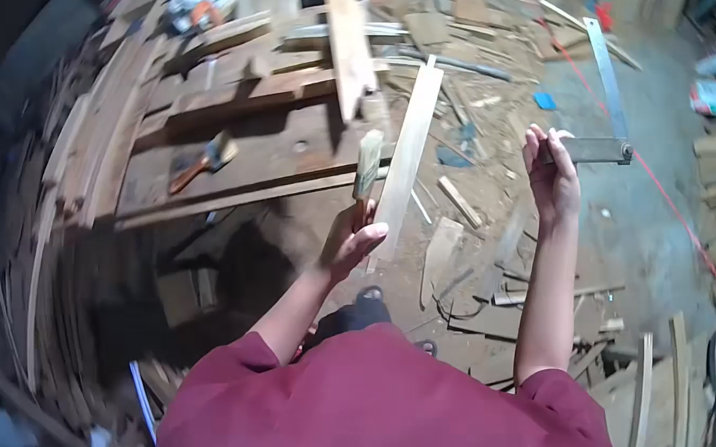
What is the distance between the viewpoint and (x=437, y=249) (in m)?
1.396

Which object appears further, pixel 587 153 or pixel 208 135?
pixel 208 135

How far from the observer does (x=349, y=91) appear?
0.601 m

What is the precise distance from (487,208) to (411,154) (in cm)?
111.8

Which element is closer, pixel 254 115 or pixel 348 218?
pixel 348 218

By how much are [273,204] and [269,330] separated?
1.107 metres

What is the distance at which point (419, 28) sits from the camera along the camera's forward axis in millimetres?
1584

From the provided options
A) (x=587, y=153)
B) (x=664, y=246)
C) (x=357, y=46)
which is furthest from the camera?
(x=664, y=246)

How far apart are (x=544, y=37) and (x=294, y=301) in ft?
6.453

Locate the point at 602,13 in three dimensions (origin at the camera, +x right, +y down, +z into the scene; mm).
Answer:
(1610, -1428, 1413)

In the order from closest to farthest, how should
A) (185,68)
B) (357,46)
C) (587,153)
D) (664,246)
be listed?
(587,153), (357,46), (185,68), (664,246)

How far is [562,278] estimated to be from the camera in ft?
1.210

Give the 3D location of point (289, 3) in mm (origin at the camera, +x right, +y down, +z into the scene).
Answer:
(-235, -664, 828)

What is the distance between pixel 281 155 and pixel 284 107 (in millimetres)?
101

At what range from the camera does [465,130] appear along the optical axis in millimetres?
1494

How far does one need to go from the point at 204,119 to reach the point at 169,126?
0.360 feet

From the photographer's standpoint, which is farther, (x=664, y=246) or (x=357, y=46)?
(x=664, y=246)

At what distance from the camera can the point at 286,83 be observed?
0.614m

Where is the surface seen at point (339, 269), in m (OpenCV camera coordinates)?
(-0.024, 0.060, 0.422)

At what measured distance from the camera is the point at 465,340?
1277 millimetres

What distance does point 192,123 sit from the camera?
0.661m

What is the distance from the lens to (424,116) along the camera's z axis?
16.44 inches

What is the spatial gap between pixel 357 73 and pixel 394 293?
100.0 cm
